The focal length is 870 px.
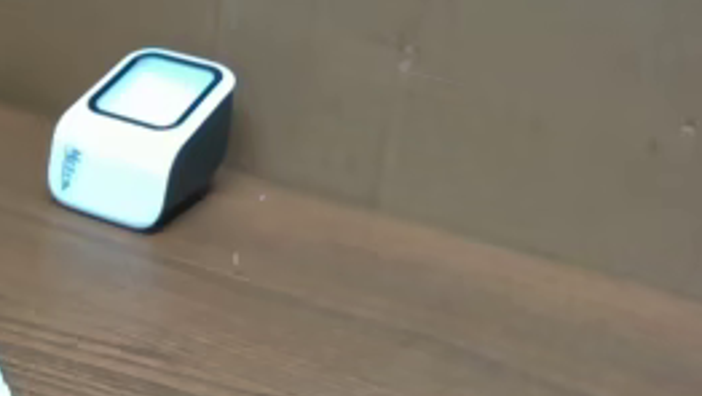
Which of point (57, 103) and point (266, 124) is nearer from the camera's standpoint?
point (266, 124)

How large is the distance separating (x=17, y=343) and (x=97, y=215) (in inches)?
6.10

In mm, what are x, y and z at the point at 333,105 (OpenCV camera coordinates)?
(-14, -68, 648)

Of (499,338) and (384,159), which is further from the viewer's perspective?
(384,159)

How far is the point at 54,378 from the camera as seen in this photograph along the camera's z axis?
0.41m

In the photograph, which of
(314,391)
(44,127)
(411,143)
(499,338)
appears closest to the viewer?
(314,391)

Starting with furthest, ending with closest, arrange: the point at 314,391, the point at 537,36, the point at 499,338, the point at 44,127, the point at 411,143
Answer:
1. the point at 44,127
2. the point at 411,143
3. the point at 537,36
4. the point at 499,338
5. the point at 314,391

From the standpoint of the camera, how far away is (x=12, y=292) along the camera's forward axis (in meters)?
0.47

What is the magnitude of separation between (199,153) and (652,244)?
30.9 cm

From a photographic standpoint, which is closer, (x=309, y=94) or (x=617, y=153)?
(x=617, y=153)

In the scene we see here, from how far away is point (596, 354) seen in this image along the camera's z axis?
0.51 m

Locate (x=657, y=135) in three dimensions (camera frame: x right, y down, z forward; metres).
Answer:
(0.195, -0.040, 0.573)

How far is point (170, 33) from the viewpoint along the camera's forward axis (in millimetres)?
679

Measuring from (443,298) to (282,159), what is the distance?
19.5 centimetres

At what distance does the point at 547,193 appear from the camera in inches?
24.06

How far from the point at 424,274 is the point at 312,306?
9.4cm

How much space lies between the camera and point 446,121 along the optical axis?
62.2 cm

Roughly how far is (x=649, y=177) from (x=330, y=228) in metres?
0.21

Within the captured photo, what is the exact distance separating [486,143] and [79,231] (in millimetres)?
283

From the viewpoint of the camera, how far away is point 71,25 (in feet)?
2.33

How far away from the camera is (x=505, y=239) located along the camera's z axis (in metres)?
0.63

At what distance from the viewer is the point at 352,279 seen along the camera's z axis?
0.55 metres

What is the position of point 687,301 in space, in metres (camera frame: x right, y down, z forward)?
(0.223, 0.069, 0.598)
